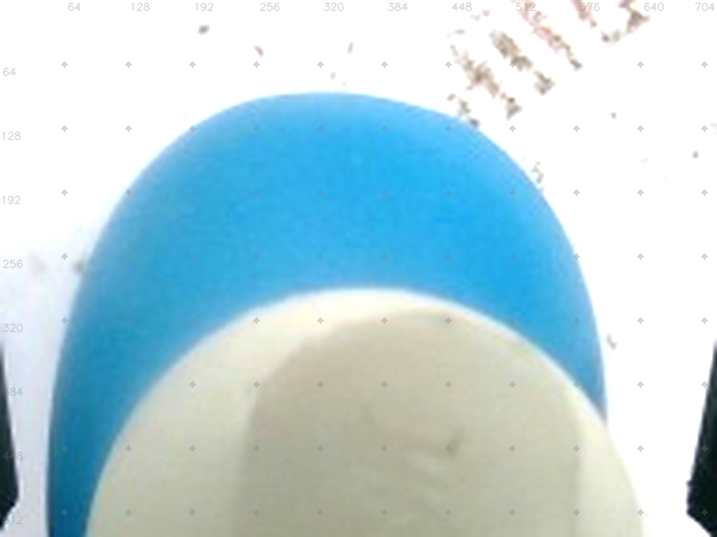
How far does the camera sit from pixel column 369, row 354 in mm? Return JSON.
{"answer_mm": 41}
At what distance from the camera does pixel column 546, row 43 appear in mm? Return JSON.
{"answer_mm": 242}
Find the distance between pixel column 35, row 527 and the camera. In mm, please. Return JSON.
{"answer_mm": 223}
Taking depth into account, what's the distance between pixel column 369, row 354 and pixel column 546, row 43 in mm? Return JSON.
{"answer_mm": 219}
